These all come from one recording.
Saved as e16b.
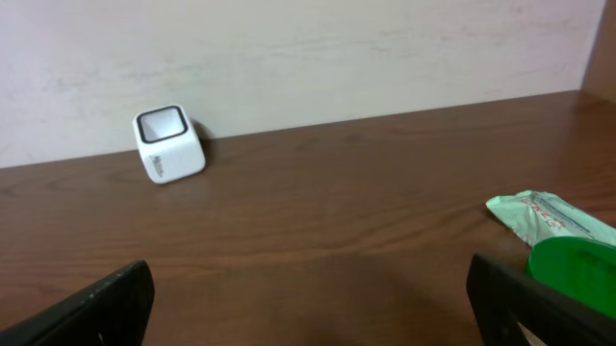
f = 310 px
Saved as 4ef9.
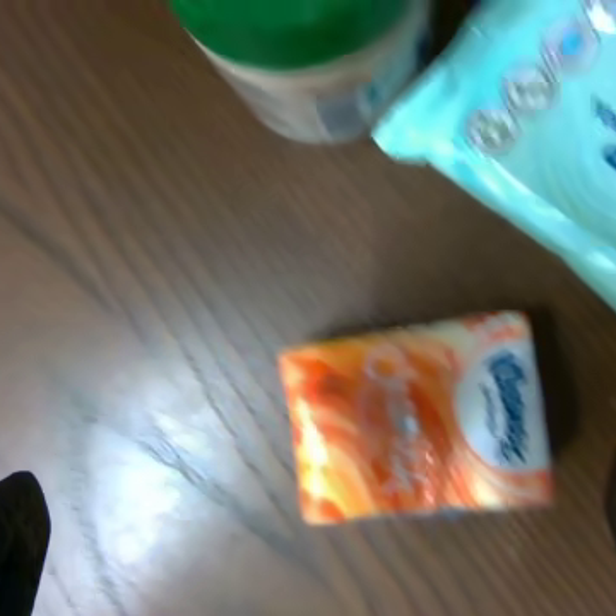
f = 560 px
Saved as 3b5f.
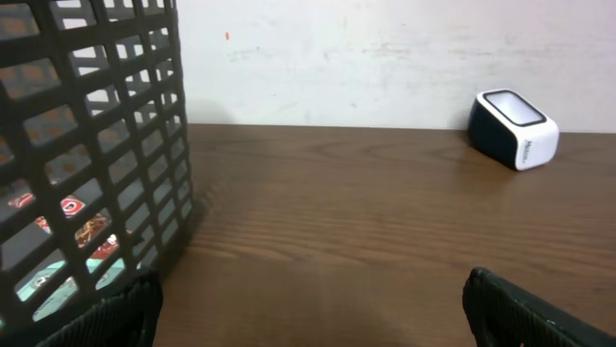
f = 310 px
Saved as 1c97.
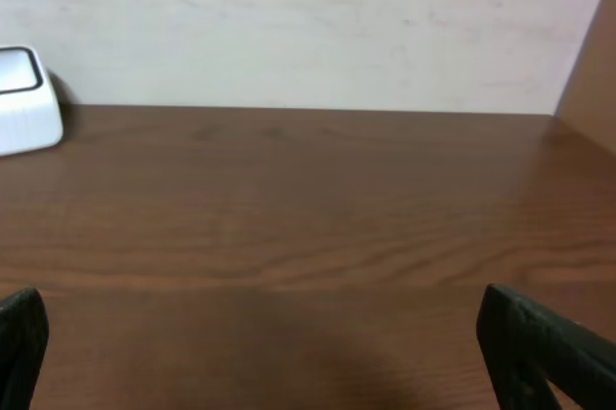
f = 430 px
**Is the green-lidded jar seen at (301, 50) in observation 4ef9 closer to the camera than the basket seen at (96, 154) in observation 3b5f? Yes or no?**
Yes.

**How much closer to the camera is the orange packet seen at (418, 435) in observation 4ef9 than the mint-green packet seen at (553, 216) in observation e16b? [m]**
0.135 m.

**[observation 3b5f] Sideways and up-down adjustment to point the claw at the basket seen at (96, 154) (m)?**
Left 0.128 m / up 0.001 m.

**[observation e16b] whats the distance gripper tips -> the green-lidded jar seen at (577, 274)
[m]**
0.185 m.

